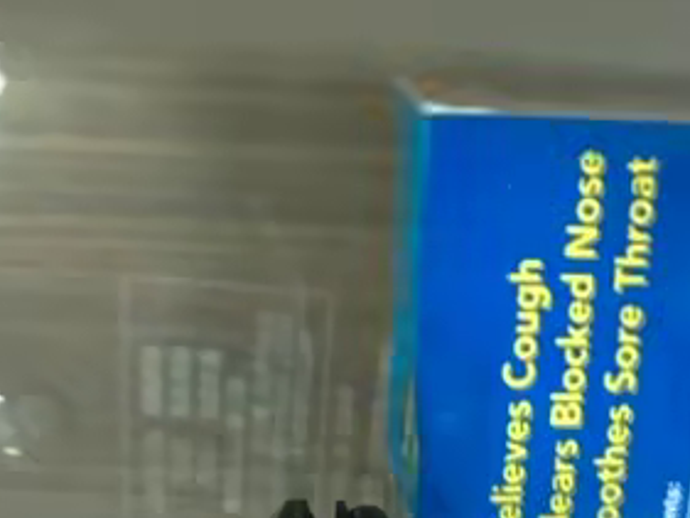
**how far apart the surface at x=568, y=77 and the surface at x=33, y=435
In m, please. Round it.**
It comes to 0.09 m.

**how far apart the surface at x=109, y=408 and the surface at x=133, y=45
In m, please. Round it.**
It comes to 0.05 m.

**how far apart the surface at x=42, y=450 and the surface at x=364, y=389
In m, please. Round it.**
It comes to 0.05 m.

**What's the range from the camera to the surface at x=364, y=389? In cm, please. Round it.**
Depth: 12 cm.

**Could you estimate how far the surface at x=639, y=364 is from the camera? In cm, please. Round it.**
8 cm, roughly.

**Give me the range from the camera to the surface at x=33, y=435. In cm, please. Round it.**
Roughly 12 cm.

